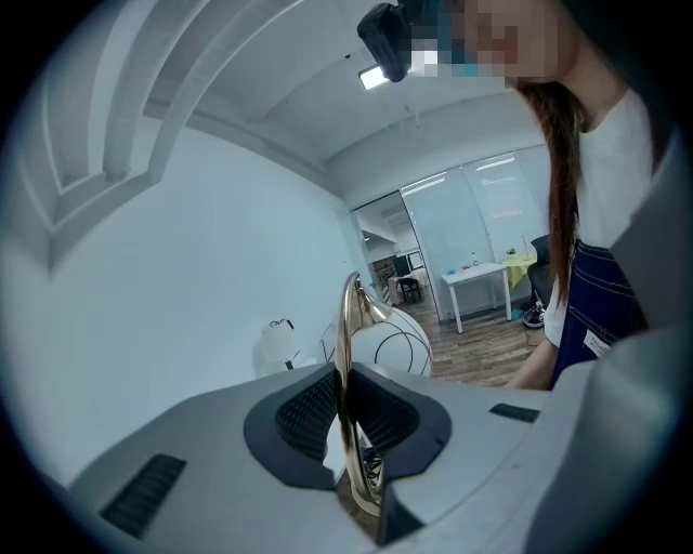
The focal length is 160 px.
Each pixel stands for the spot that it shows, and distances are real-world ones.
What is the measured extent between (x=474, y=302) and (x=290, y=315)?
2751 millimetres

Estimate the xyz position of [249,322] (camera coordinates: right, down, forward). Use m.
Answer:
(-0.534, 0.251, 0.803)

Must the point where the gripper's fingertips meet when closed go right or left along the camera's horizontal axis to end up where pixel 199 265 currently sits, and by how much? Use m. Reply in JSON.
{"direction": "left", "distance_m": 0.720}

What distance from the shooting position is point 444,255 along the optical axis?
237.5cm

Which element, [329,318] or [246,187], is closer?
[246,187]

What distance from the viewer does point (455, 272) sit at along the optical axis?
88.74 inches

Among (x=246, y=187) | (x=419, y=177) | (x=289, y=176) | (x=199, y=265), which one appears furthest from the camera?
(x=419, y=177)

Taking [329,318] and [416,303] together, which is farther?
[416,303]

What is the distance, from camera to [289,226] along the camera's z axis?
1.31 meters

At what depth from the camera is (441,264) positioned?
2.42 meters

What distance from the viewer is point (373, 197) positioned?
2579mm

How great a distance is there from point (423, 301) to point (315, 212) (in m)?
3.35

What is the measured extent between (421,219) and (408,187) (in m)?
0.58

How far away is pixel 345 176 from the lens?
2.67 metres

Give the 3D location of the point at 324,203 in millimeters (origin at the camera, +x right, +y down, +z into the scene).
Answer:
(-292, -968, 2018)

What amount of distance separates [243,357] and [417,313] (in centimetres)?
325.7

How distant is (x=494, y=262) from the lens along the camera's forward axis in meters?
2.05

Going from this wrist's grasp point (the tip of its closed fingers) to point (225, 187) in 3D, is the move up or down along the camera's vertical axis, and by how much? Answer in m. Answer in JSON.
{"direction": "up", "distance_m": 0.630}

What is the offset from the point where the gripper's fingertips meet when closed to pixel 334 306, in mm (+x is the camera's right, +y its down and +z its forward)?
(-133, 239, 1491)

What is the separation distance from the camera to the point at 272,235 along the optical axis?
111.9 cm

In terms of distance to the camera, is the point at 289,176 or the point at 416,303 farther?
the point at 416,303

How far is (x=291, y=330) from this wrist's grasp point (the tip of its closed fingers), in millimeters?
812

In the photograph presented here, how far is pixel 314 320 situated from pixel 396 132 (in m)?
3.18

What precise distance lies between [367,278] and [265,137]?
7.980 ft

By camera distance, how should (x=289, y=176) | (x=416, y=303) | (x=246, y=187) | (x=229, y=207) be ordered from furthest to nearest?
(x=416, y=303), (x=289, y=176), (x=246, y=187), (x=229, y=207)

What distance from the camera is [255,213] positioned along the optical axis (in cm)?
101.2

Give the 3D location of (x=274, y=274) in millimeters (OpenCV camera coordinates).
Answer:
(-490, -22, 1054)
